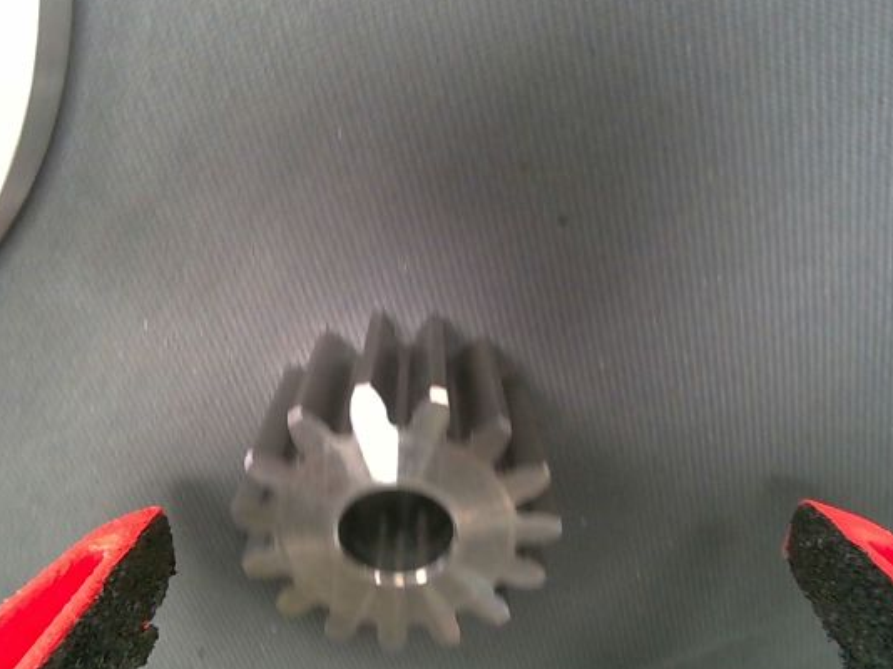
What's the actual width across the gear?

about 40 mm

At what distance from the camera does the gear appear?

about 79 mm

